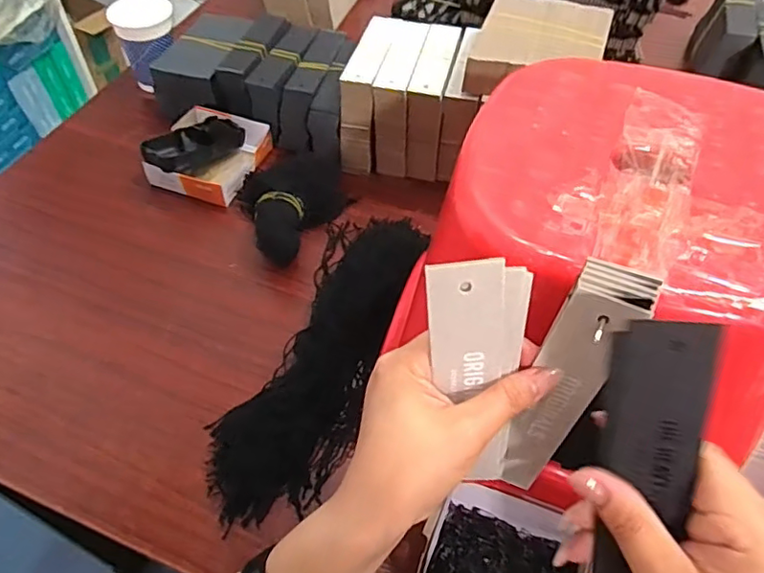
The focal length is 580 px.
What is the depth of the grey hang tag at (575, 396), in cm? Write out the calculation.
Edges: (621, 300), (502, 481)
Physical size ≈ 10.4 cm
Size in pixels = sqrt((621 - 502)^2 + (481 - 300)^2) = 217 px
Distance = focal length * physical size / size in pixels = 580 * 10.4 / 217 = 27.8 cm
